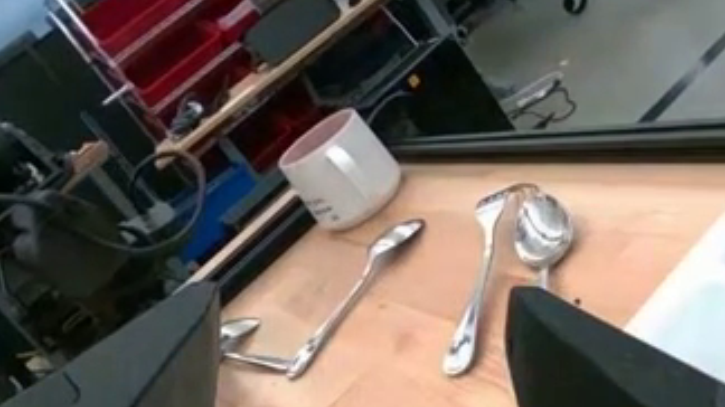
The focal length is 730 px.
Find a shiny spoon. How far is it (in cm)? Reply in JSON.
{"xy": [547, 222], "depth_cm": 45.2}
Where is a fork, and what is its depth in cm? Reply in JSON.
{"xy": [491, 204], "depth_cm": 51.6}
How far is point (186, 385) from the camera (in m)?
0.083
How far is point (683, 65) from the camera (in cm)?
250.6
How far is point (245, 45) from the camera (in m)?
3.379
